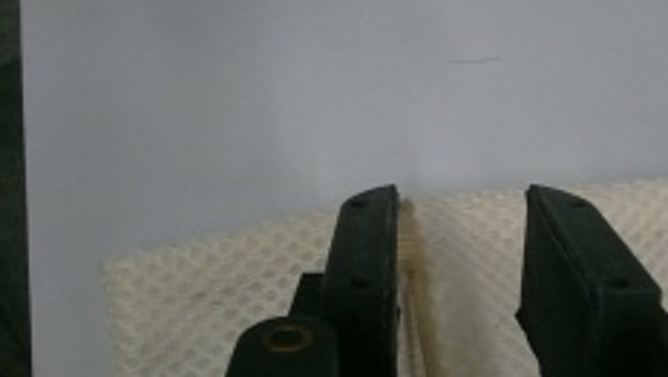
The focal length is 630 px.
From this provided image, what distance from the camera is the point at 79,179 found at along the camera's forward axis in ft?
0.543

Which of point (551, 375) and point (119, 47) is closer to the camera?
point (551, 375)

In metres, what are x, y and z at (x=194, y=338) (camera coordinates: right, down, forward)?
(-0.030, 0.033, 0.143)

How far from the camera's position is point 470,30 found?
17.1 centimetres

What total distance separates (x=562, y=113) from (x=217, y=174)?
3.65 inches

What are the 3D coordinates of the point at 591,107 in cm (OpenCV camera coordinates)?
(7.1, -2.2, 16.5)

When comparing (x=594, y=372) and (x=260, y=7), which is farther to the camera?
(x=260, y=7)

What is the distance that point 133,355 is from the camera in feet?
0.478

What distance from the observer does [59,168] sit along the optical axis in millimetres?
167

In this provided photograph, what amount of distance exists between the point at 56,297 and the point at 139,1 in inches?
3.16

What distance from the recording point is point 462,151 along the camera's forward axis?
0.534ft

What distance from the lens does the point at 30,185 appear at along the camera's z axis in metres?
0.167

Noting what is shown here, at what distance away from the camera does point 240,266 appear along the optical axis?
0.147 meters

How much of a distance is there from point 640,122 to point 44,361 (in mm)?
163

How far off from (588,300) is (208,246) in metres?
0.099

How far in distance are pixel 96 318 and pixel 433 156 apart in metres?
0.092

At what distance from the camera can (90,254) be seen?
0.161 meters

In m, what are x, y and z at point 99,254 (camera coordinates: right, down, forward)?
(-0.057, 0.016, 0.161)

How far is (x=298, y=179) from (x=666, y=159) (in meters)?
0.099

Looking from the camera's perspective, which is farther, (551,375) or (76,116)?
(76,116)

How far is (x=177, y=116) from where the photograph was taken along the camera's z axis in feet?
0.550
